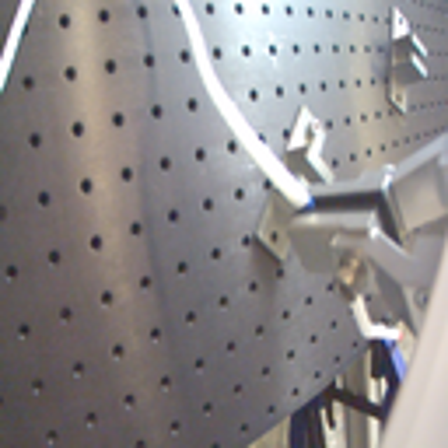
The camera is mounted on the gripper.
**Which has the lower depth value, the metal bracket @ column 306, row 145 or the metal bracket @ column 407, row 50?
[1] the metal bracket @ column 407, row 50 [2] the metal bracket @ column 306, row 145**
2

